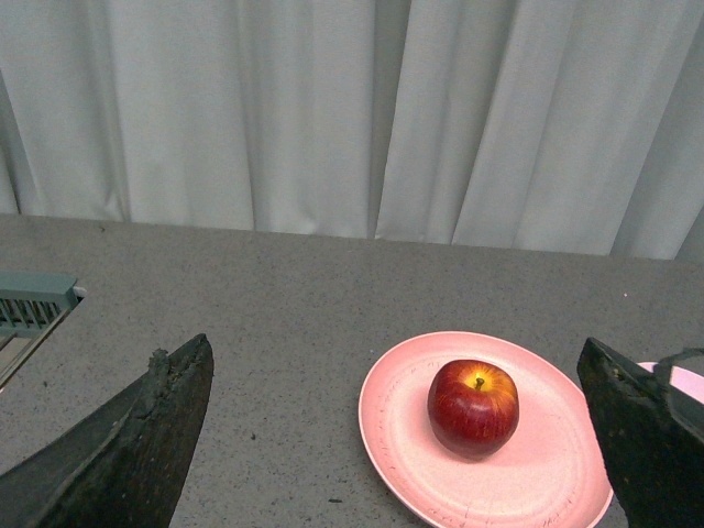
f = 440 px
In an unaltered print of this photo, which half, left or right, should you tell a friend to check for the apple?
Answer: right
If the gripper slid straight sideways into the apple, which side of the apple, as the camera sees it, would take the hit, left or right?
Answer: left
